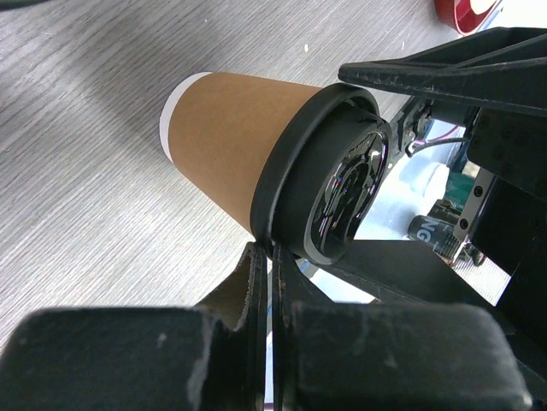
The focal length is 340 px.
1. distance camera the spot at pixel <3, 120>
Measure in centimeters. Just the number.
12.9
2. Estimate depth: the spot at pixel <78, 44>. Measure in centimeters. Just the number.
13.7
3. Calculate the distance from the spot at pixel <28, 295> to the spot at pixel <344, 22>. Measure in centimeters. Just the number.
28.6
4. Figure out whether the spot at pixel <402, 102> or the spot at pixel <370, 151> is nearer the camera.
spot at pixel <370, 151>
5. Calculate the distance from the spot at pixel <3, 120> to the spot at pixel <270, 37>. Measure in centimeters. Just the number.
15.6
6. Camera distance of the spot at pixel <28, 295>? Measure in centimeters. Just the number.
16.7
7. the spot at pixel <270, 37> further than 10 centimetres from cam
yes
